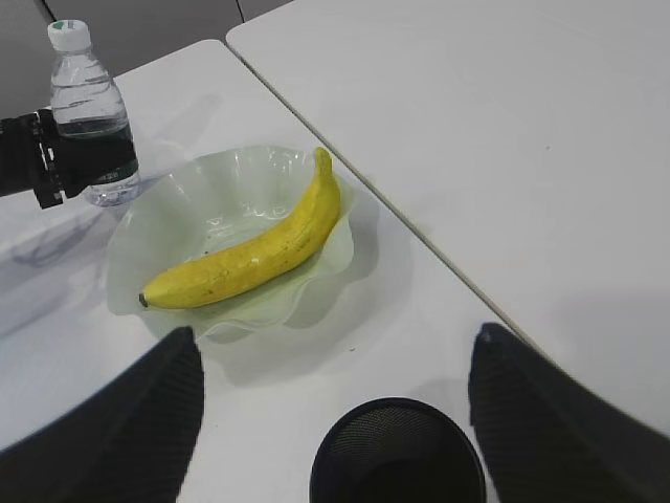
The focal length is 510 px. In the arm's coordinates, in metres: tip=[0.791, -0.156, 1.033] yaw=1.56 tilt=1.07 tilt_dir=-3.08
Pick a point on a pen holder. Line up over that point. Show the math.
Pen holder: pixel (399, 456)
Going straight down, the gripper lands: below the image
Offset right in the image ≈ 0.015 m
Offset up in the image ≈ 0.026 m
Image right, in the arm's axes = (cos(yaw), sin(yaw)) = (cos(1.56), sin(1.56)) = (0.011, 1.000)
Image up, in the arm's axes = (-sin(yaw), cos(yaw)) = (-1.000, 0.011)
Move = offset right · image right + offset up · image up = 0.015 · (0.011, 1.000) + 0.026 · (-1.000, 0.011) = (-0.026, 0.015) m
New position = tip + move = (0.791, -0.156) + (-0.026, 0.015) = (0.765, -0.141) m
Length of the move = √((-0.026)² + 0.015²) = 0.030 m
Lined up before the move (within 0.02 m)? 0.030 ≥ 0.02, so no
